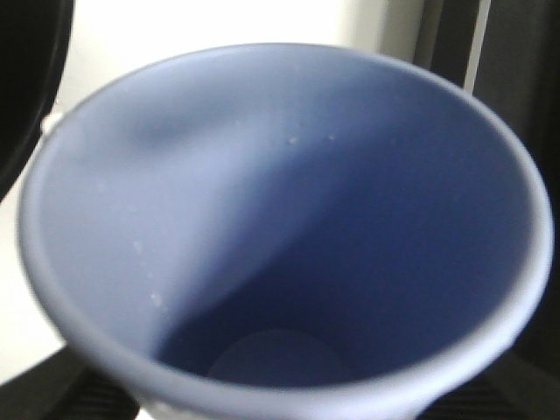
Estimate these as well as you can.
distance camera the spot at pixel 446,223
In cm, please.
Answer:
8.8 centimeters.
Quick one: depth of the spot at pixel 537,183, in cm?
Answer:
Its depth is about 7.1 centimeters.
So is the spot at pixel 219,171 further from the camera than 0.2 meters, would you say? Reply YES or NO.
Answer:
NO
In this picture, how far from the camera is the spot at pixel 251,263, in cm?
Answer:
13.4 centimeters, roughly.
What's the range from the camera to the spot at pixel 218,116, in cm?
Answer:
The depth is 10.8 centimeters.
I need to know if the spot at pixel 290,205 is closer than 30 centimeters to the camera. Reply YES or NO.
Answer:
YES
